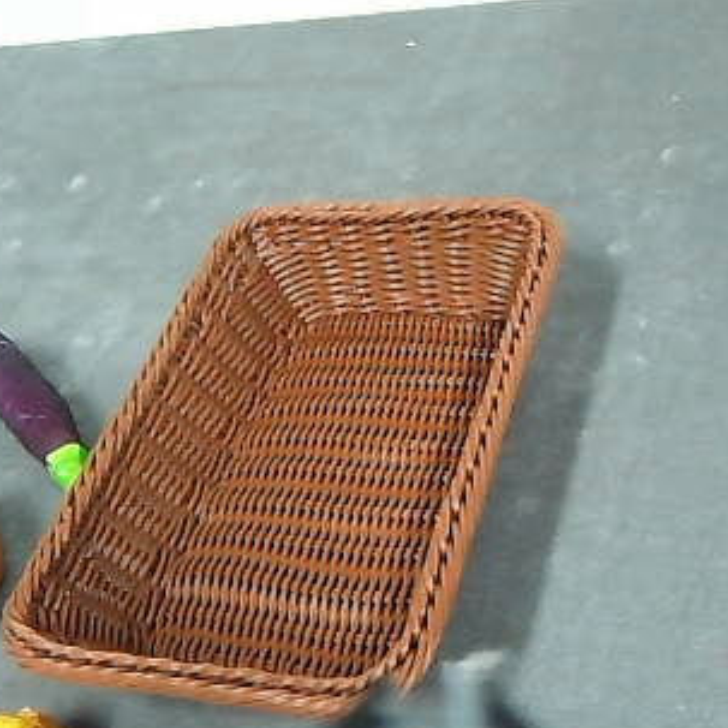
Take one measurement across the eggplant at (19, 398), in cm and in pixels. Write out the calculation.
Physical size ≈ 3.2 cm
Endpoints: (0, 418), (42, 376)
Size in pixels = √((42 − 0)² + (418 − 376)²) = 59 px
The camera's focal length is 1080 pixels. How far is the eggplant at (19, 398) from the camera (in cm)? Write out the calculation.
Distance from the camera = focal length × physical size ÷ size in pixels = 1080 × 3.2 ÷ 59 = 58.6 cm
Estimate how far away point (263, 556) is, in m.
0.51
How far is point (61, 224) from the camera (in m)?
0.73
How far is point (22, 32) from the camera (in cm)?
89.7
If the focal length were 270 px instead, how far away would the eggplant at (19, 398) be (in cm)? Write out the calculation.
Distance from the camera = focal length × physical size ÷ size in pixels = 270 × 3.2 ÷ 59 = 14.6 cm
